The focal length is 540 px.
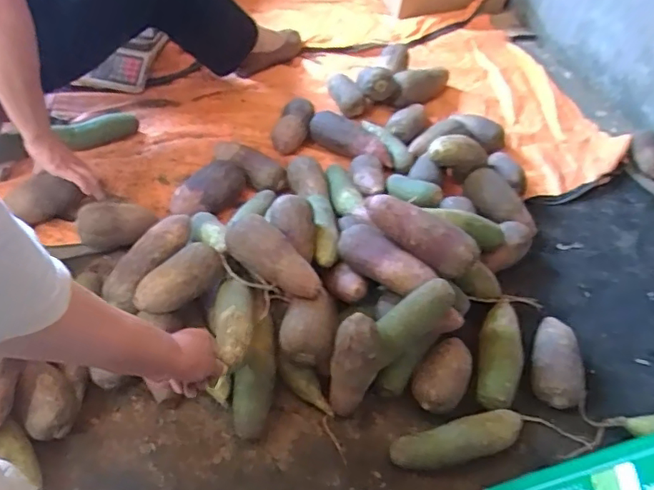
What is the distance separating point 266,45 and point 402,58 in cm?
33.3

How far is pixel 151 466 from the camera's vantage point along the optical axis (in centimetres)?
70.4

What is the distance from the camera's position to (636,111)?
1.34 metres

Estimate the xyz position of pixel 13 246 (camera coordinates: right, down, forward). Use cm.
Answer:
(-17.3, 0.0, 28.4)

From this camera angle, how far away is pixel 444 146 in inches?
40.87

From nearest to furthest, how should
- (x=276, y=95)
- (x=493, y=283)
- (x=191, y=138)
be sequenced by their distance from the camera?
(x=493, y=283), (x=191, y=138), (x=276, y=95)

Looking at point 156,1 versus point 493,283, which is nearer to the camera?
point 493,283

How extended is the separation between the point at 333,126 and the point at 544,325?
0.55m

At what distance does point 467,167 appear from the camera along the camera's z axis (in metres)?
1.07

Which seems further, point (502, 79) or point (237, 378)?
point (502, 79)

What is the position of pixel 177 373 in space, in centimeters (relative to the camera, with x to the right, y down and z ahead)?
(-15.5, 13.3, 54.5)

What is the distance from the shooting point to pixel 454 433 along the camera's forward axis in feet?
2.45

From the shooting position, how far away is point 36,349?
431mm

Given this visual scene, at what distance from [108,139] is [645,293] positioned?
3.477ft

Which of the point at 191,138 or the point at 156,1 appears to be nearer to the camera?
the point at 156,1

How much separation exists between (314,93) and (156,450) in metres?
0.93

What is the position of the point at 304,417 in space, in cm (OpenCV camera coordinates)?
(-3.5, 25.0, 78.2)

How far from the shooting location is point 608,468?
48.8 cm

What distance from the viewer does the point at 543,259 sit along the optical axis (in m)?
1.06

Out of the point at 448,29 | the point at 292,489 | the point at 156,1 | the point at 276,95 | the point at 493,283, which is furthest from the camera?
the point at 448,29

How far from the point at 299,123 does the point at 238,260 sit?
469 millimetres

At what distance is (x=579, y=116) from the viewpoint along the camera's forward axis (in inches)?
54.03

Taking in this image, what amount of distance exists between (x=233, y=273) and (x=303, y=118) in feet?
1.62
